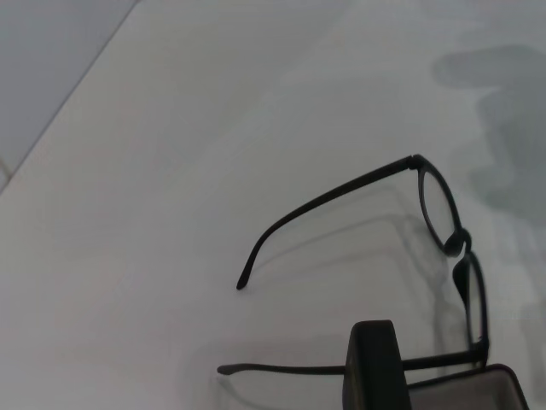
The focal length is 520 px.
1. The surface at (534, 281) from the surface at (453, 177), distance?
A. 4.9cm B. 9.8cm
B
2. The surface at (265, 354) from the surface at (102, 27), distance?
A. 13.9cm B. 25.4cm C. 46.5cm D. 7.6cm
C
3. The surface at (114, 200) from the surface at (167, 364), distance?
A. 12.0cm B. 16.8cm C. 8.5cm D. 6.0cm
B
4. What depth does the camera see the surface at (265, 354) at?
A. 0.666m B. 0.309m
B
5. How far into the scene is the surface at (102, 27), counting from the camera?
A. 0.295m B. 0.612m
B
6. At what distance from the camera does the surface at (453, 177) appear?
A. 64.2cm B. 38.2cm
B
